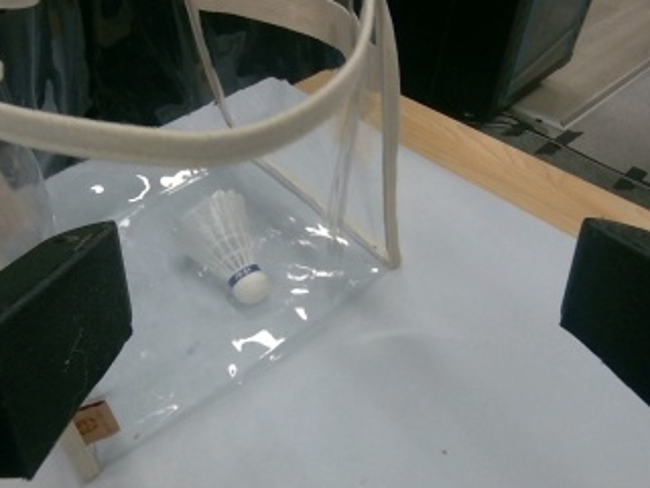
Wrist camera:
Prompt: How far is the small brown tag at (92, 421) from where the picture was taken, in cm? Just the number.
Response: 22.4

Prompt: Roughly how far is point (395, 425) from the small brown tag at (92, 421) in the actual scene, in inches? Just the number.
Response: 6.6

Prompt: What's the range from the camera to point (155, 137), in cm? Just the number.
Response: 10.9

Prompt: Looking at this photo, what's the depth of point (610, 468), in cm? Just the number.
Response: 24.3

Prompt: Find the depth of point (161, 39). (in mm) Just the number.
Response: 362

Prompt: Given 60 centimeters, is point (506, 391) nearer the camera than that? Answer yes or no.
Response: yes

